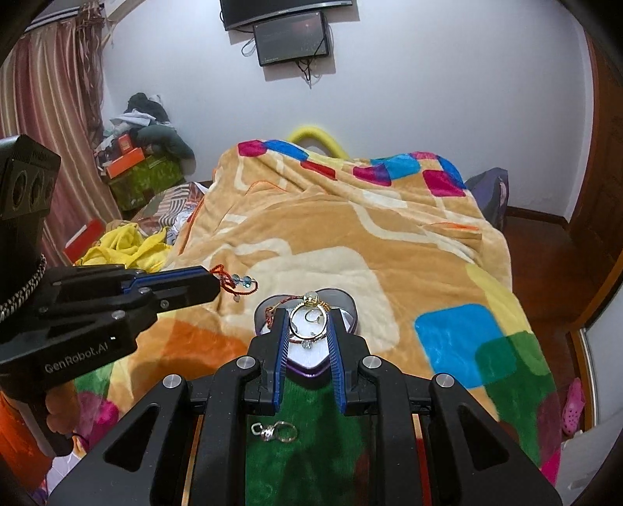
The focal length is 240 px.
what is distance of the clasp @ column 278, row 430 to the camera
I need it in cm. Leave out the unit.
16.1
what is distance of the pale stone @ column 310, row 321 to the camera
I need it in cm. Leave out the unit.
23.2
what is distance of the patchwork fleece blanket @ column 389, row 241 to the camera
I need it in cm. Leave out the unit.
32.7
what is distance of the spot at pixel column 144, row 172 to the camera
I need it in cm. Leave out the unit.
128.4
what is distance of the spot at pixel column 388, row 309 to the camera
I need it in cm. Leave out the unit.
25.0
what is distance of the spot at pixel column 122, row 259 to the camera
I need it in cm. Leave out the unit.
51.9
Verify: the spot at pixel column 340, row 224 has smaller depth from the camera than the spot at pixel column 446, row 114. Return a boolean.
true
